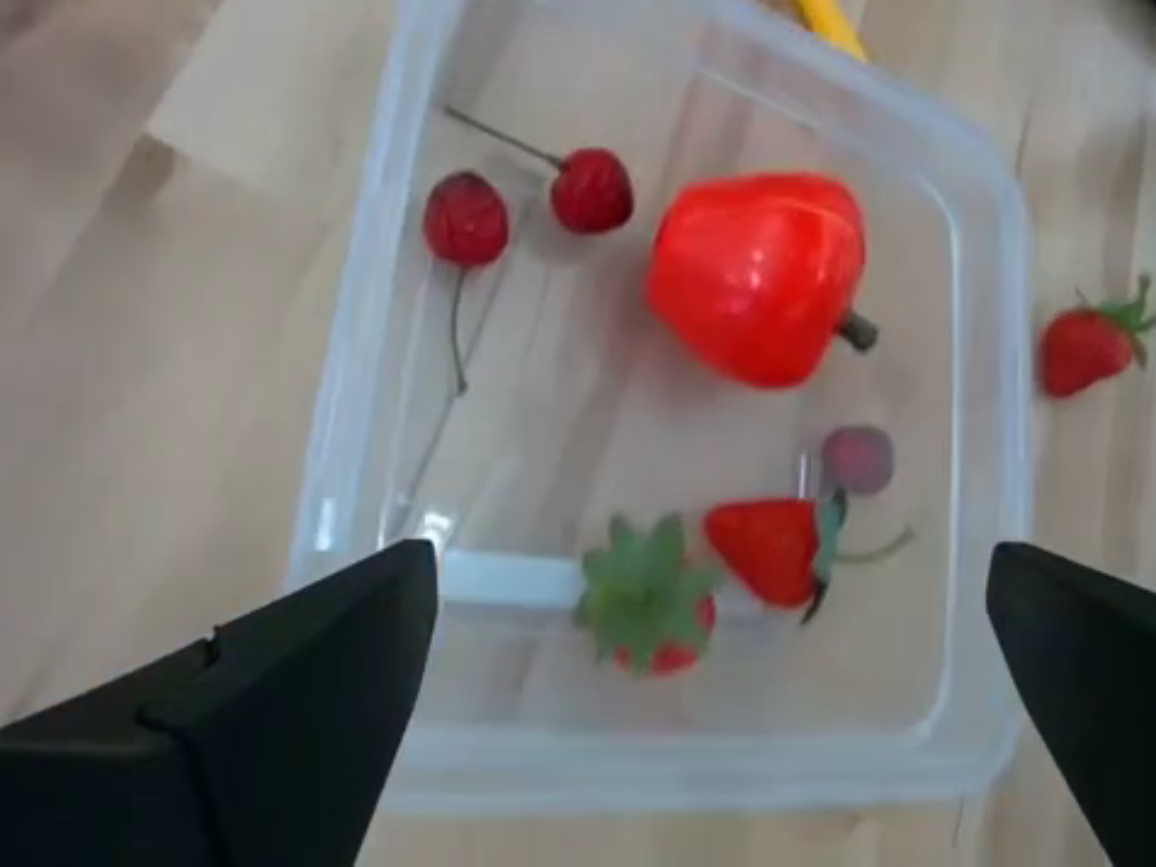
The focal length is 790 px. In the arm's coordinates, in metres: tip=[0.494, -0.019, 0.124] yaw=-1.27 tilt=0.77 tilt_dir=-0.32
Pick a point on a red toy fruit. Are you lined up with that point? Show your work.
Red toy fruit: at (761, 244)
Where the gripper would land if lowered vertically: (483, 604)
Gap right in the picture ≈ 0.050 m
Gap up in the picture ≈ 0.087 m
Picture right, in the arm's axes = (cos(yaw), sin(yaw)) = (cos(-1.27), sin(-1.27)) = (0.296, -0.955)
Picture up, in the arm's axes = (-sin(yaw), cos(yaw)) = (0.955, 0.296)
Move = gap right · picture right + gap up · picture up = 0.050 · (0.296, -0.955) + 0.087 · (0.955, 0.296) = (0.098, -0.022) m
Target = tip + move = (0.494, -0.019) + (0.098, -0.022) = (0.592, -0.041) m
Distance to move = √(0.098² + (-0.022)²) = 0.100 m
Lined up (within 0.02 m)? 0.100 ≥ 0.02, so no
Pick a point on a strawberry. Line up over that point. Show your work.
Strawberry: at (1094, 333)
Where the gripper would land if lowered vertically: (483, 604)
Gap right in the picture ≈ 0.225 m
Gap up in the picture ≈ 0.104 m
Picture right, in the arm's axes = (cos(yaw), sin(yaw)) = (cos(-1.27), sin(-1.27)) = (0.296, -0.955)
Picture up, in the arm's axes = (-sin(yaw), cos(yaw)) = (0.955, 0.296)
Move = gap right · picture right + gap up · picture up = 0.225 · (0.296, -0.955) + 0.104 · (0.955, 0.296) = (0.166, -0.184) m
Target = tip + move = (0.494, -0.019) + (0.166, -0.184) = (0.660, -0.203) m
Distance to move = √(0.166² + (-0.184)²) = 0.248 m
Already lined up (within 0.02 m)? 0.248 ≥ 0.02, so no
